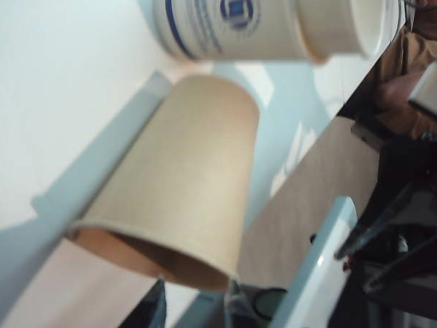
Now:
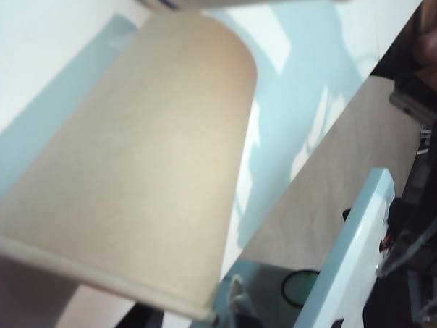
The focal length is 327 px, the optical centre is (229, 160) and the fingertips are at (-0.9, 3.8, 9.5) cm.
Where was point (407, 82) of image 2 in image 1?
[365, 117]
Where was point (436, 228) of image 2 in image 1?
[381, 227]
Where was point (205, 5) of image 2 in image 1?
[220, 59]
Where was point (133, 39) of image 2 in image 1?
[171, 94]
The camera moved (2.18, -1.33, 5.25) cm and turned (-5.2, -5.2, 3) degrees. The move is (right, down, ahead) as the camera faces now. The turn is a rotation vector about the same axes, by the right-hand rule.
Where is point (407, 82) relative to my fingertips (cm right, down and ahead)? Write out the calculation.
In image 1: (365, 117)
Lens distortion: small
Without the rotation = (365, 117) rotated by (5.2, 5.2, -3) degrees = (401, 75)
Shift in y = 75 - 82 = -7 px, too small to triangulate
Depth ≈ 20.6 cm
Right of the camera = (x - centre x) · depth / focal length = (407 - 229) · 20.6 / 327 = 11.2 cm
Down from the camera = (y - centre y) · depth / focal length = (82 - 160) · 20.6 / 327 = -4.9 cm
Offset = (right, down, depth) - fingertips = (11.2, -4.9, 20.6) - (-0.9, 3.8, 9.5) = (12.1, -8.7, 11.1) cm
Between the fingers? no
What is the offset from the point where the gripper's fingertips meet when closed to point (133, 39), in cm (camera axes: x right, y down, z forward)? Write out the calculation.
In image 1: (171, 94)
Lens distortion: small
Without the rotation = (171, 94) rotated by (5.2, 5.2, -3) degrees = (196, 66)
Shift in x = 196 - 133 = 63 px
Pixels from centre = 196 - 229 = -33 px
Depth = (focal length · move right - pixels from centre · move ahead) / shift = (327 · 2.18 - (-33) · 5.25) / 63 = (712.86 - (-173.25)) / 63 = 886.11 / 63 = 14.1 cm
Right of the camera = (x - centre x) · depth / focal length = (133 - 229) · 14.1 / 327 = -4.1 cm
Down from the camera = (y - centre y) · depth / focal length = (39 - 160) · 14.1 / 327 = -5.2 cm
Offset = (right, down, depth) - fingertips = (-4.1, -5.2, 14.1) - (-0.9, 3.8, 9.5) = (-3.2, -9.0, 4.6) cm
Between the fingers? no
